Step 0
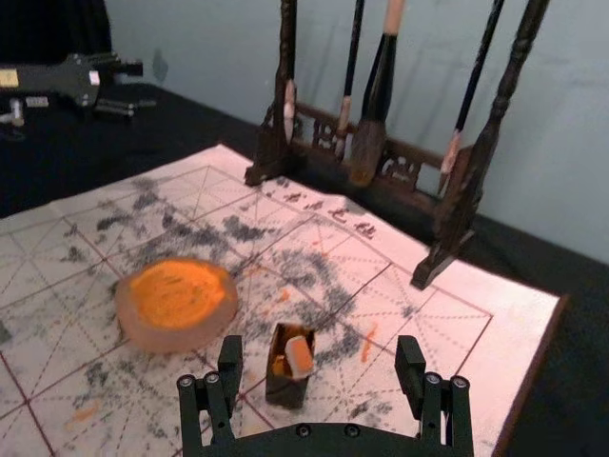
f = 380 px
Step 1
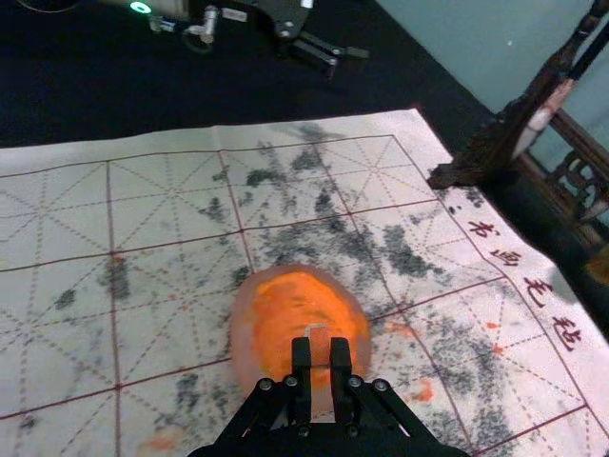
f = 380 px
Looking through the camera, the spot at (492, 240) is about 13.3 inches away.
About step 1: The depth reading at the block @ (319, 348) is 6.0 inches.
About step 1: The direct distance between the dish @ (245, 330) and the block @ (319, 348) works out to 3.9 inches.
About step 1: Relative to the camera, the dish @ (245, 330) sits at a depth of 9.5 inches.
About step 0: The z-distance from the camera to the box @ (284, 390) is 9.1 inches.
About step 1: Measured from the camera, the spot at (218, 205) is 12.6 inches away.
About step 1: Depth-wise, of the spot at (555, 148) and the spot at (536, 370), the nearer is the spot at (536, 370).
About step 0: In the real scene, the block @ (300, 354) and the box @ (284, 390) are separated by 1.9 inches, point to point.
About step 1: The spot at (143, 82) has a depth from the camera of 16.2 inches.
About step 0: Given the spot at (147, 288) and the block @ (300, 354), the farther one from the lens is the spot at (147, 288).
